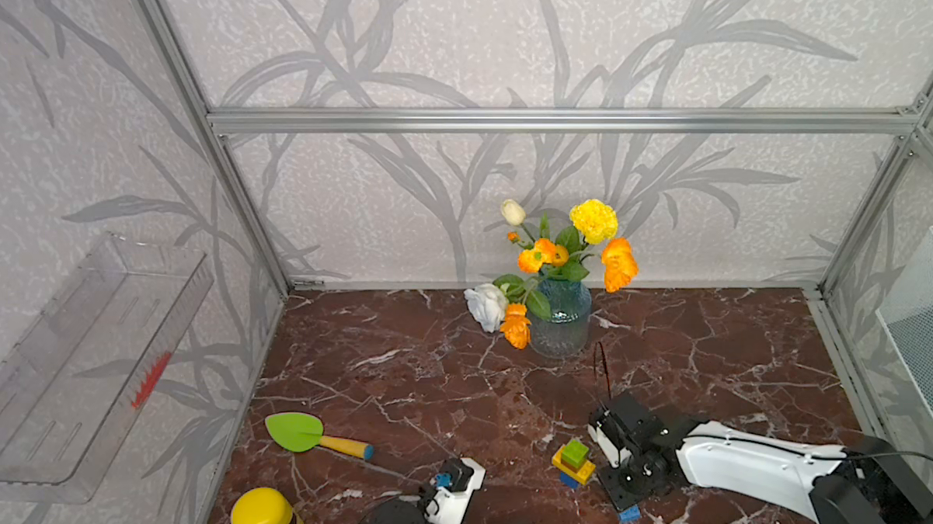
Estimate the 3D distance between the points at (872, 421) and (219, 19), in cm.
128.9
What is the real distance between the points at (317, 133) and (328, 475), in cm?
59.1
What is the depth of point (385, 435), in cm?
100.5
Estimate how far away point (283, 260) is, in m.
1.206
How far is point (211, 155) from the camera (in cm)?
98.2
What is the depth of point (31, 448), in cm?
62.0
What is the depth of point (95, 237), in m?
0.746
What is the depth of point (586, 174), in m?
1.072
